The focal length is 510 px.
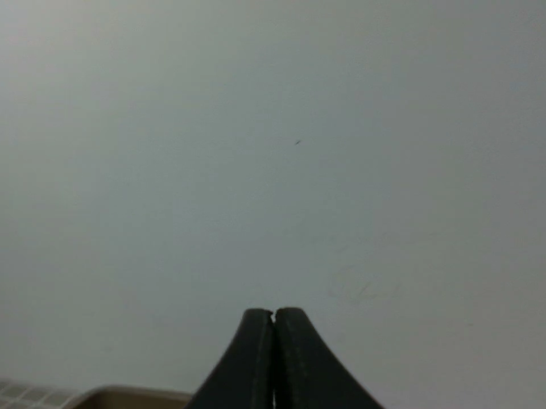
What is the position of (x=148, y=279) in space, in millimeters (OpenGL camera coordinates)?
(-178, -108, -730)

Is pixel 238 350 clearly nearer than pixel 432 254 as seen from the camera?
Yes

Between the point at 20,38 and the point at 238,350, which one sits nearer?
the point at 238,350

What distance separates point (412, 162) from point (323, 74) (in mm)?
140

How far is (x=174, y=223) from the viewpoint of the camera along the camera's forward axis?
0.692 m

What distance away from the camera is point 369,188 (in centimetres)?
60.0

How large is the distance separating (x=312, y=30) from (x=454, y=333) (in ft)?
1.258

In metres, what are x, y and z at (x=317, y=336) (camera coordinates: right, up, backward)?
(0.008, -0.025, -0.098)

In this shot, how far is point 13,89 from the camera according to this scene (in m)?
0.725

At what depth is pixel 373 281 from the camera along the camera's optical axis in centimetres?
62.3

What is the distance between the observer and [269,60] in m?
0.603

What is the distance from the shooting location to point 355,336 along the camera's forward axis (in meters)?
0.646

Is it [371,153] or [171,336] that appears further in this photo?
[171,336]

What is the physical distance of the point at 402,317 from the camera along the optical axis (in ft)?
2.038

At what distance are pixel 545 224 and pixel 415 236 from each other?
0.428ft

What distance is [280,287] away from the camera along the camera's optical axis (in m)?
0.664

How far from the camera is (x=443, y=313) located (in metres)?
0.605

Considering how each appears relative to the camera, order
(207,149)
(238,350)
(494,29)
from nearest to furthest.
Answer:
(238,350) < (494,29) < (207,149)

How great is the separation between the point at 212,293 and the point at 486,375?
0.350m

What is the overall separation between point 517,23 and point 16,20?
61.9cm

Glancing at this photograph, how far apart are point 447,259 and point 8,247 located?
0.646 m

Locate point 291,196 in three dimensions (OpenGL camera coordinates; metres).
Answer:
(0.023, 0.010, -0.631)

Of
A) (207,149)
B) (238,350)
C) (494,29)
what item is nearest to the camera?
(238,350)
